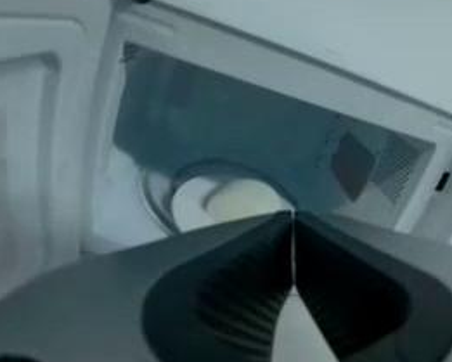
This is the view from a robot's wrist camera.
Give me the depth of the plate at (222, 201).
Approx. 12.0 in.
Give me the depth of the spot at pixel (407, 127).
Approx. 7.3 in.
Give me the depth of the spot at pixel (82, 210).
Approx. 9.5 in.
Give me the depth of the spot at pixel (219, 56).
Approx. 6.5 in.
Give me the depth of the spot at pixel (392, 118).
Approx. 7.1 in.
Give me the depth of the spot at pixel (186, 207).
Approx. 11.8 in.
